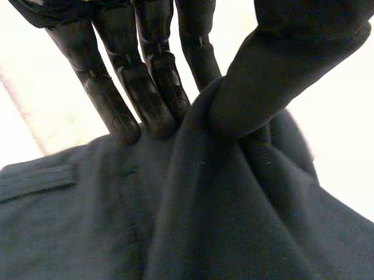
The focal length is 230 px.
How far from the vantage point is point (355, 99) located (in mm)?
616

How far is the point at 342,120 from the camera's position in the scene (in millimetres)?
623
